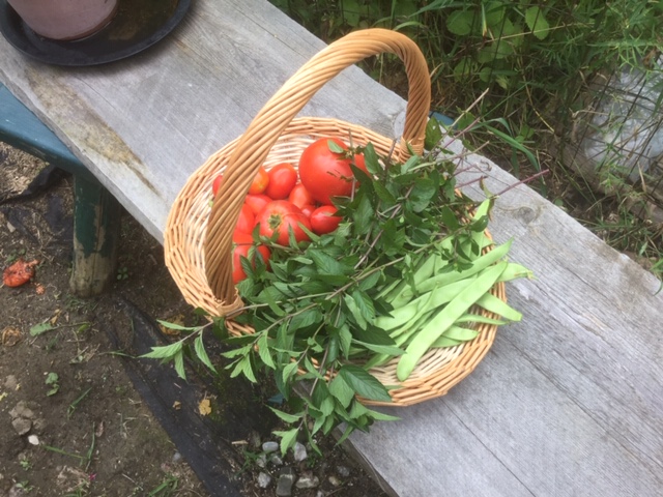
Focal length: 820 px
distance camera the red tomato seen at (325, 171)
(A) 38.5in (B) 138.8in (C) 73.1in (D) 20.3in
A
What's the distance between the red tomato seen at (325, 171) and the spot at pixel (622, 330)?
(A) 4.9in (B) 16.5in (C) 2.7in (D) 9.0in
B
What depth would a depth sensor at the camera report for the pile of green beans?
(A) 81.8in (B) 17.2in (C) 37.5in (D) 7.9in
C
